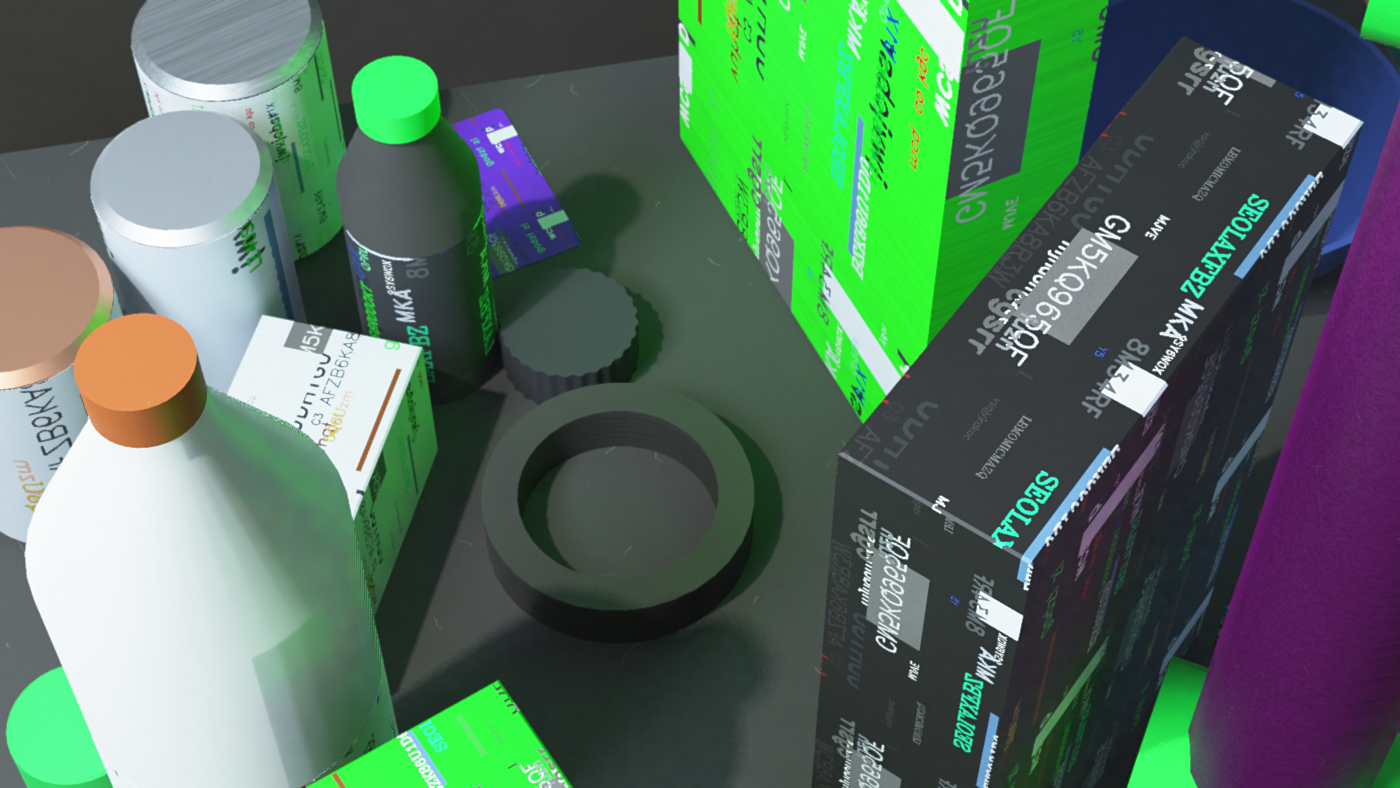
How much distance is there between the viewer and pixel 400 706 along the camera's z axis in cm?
90.0

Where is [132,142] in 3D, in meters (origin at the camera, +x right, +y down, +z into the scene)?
(-0.208, -0.092, 0.899)

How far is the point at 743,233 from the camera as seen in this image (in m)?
1.029

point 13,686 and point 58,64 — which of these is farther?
point 58,64

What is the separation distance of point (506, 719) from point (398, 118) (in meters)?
0.269

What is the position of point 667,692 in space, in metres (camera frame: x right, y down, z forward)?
(-0.012, 0.110, 0.903)

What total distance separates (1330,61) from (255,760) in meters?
0.569

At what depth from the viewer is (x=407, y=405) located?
2.978ft

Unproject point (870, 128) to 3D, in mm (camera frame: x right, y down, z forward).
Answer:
(59, -92, 850)

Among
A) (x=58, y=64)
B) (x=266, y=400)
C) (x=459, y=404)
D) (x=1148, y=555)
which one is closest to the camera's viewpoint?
(x=1148, y=555)

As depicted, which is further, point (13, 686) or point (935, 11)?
point (13, 686)

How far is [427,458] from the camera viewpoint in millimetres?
953

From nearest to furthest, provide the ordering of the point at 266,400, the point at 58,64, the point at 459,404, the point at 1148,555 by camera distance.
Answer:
the point at 1148,555
the point at 266,400
the point at 459,404
the point at 58,64

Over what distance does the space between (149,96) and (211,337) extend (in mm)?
105

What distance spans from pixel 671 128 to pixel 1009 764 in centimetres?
43.2

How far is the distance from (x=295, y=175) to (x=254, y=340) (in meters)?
0.095

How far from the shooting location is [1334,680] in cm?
63.1

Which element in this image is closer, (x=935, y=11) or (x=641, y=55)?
(x=935, y=11)

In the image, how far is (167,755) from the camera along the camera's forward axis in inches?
26.77

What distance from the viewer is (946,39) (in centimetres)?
76.3

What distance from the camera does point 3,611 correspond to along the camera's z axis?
0.924m

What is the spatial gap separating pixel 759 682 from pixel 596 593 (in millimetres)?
69

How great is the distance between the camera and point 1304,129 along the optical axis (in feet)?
2.249
